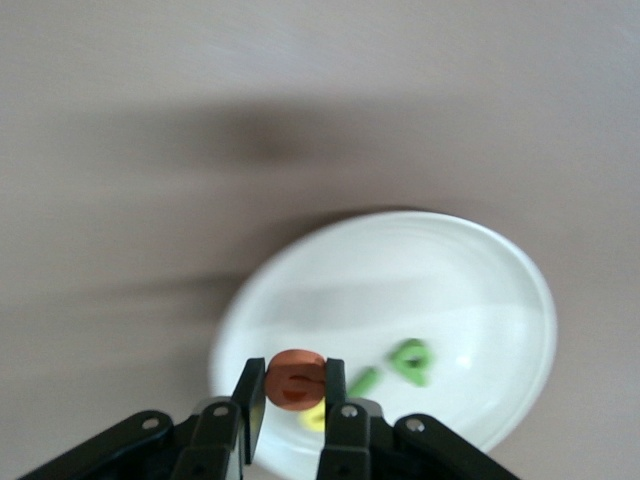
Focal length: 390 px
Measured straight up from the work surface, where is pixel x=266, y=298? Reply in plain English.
It's 16mm up.
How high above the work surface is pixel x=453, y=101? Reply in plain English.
It's 0mm up.
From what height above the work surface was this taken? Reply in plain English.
The camera is at 203mm.
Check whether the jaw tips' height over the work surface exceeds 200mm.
No
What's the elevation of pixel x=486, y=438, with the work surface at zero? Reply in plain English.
Its height is 22mm.
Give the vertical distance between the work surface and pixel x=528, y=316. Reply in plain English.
It's 17mm up.
